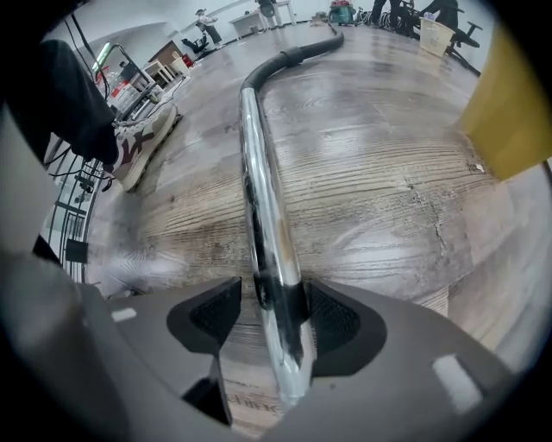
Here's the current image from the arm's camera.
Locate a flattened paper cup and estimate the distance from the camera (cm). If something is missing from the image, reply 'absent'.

absent

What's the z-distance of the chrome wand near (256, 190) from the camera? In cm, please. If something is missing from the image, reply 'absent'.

11.1 centimetres

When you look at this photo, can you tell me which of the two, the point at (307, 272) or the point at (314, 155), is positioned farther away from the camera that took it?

the point at (314, 155)

